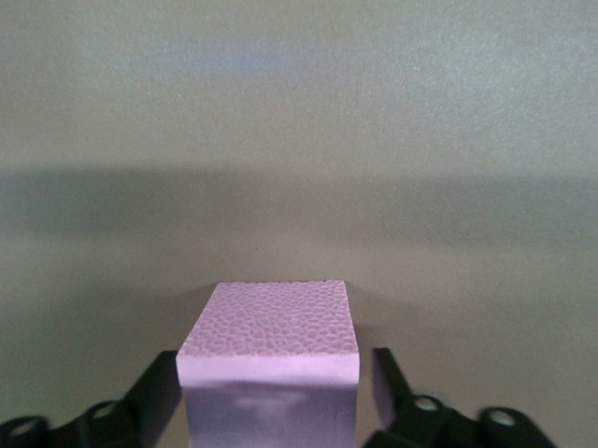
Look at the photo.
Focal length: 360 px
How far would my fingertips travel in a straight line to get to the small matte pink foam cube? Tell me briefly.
Something like 5.1 centimeters.
